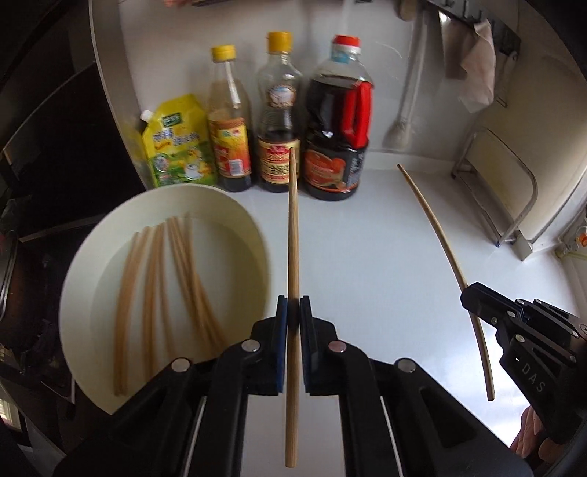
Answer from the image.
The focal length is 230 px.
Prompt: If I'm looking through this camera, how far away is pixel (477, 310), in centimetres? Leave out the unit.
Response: 11.7

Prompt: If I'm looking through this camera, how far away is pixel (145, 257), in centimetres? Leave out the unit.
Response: 26.3

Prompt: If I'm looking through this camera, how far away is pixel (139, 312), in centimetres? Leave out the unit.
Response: 21.8

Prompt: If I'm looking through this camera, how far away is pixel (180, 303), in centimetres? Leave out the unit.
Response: 23.0

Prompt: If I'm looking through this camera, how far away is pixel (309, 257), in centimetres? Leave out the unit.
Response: 30.0

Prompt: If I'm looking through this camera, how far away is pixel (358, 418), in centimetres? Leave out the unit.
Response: 4.5

